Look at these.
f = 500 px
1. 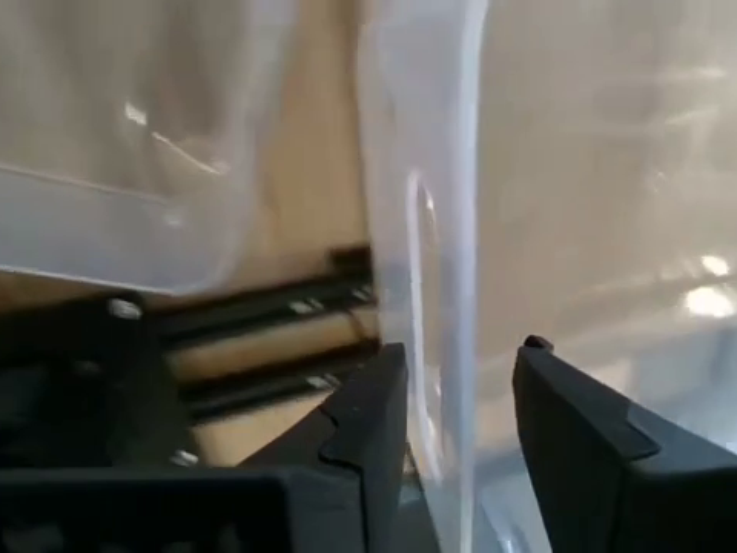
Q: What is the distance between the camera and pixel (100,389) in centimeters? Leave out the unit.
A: 27.6
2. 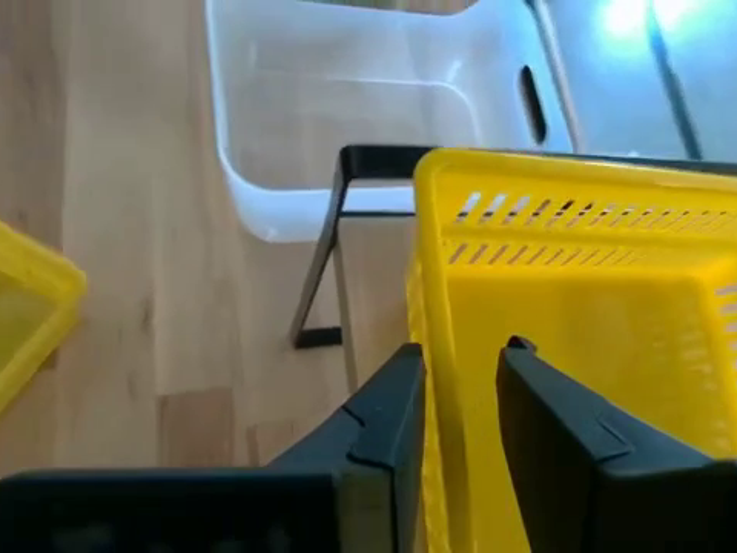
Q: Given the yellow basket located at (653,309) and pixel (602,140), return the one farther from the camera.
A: pixel (602,140)
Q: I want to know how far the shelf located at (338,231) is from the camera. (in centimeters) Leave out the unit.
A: 16.4
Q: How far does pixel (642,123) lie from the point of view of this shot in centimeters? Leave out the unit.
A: 164.7
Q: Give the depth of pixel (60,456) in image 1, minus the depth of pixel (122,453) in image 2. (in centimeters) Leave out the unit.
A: -3.4
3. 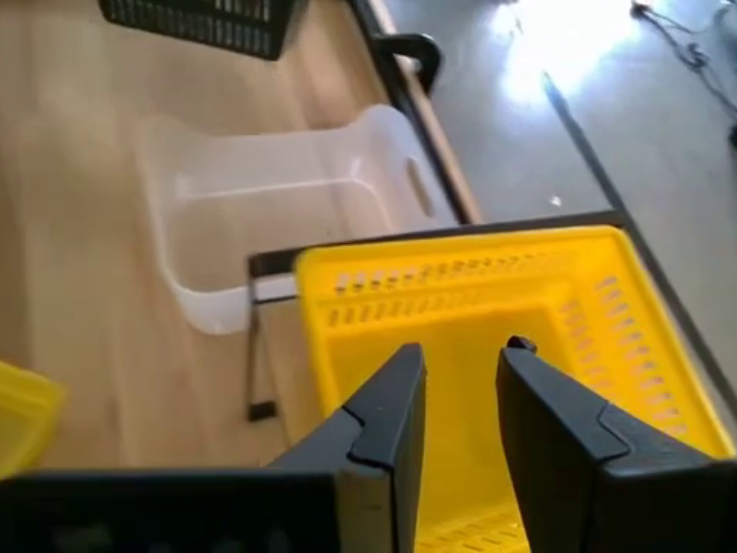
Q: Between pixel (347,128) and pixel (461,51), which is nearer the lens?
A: pixel (347,128)
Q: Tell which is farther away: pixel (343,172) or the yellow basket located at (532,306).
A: pixel (343,172)
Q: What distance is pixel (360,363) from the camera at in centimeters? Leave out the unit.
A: 22.7
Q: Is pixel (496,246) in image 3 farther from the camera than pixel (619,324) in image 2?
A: yes
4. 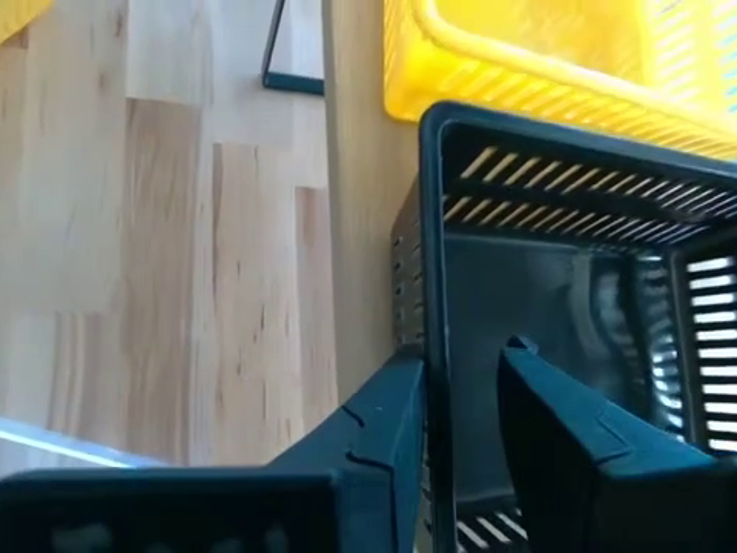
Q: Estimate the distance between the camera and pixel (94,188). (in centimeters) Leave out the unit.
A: 27.1
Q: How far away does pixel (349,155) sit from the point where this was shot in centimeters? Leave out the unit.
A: 15.9
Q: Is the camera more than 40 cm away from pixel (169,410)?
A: no
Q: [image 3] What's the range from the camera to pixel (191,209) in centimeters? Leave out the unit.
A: 40.7
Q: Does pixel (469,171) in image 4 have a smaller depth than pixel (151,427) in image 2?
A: yes
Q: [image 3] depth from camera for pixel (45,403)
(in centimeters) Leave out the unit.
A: 28.2
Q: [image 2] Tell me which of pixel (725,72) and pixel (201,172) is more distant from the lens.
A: pixel (725,72)
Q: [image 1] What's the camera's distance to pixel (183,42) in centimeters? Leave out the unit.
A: 24.0
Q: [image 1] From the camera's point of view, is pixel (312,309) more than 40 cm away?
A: no
